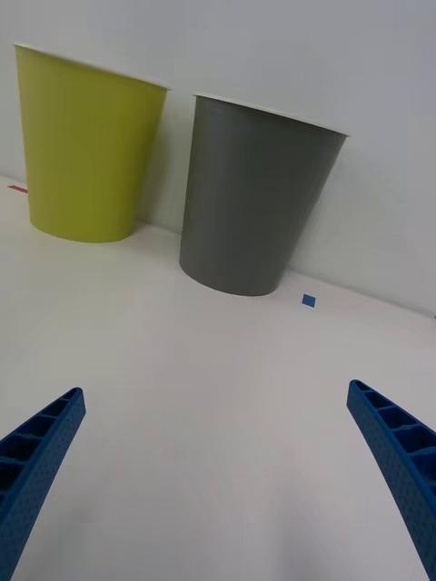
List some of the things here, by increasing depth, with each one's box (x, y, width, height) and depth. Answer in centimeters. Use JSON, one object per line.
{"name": "gray trash can", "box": [180, 94, 167, 202], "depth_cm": 41.2}
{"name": "yellow-green trash can", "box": [15, 44, 154, 198], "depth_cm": 44.5}

